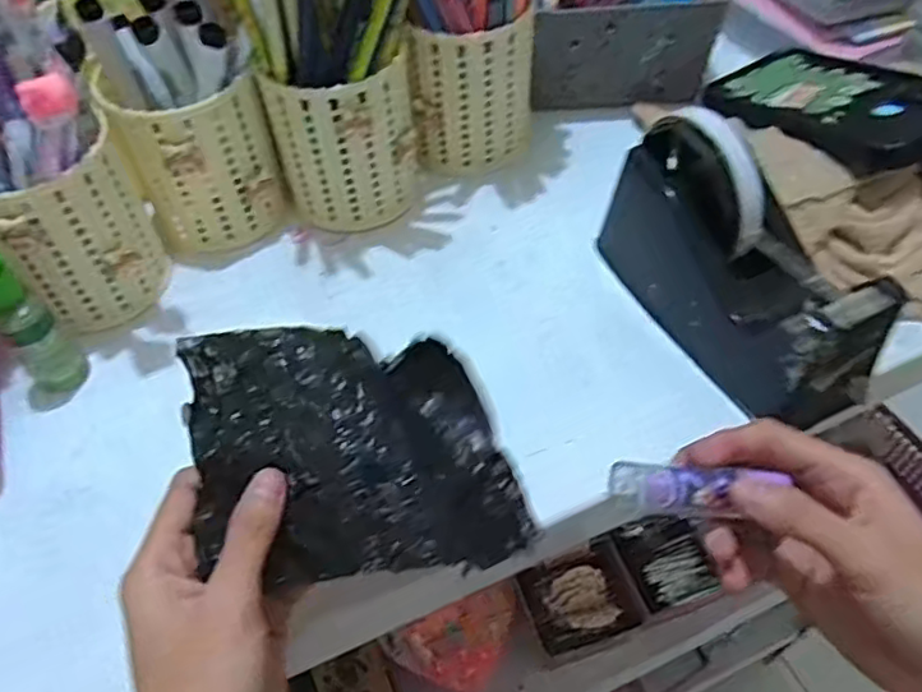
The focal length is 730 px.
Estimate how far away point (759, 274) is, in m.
0.334
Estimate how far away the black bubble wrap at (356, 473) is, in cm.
28.9
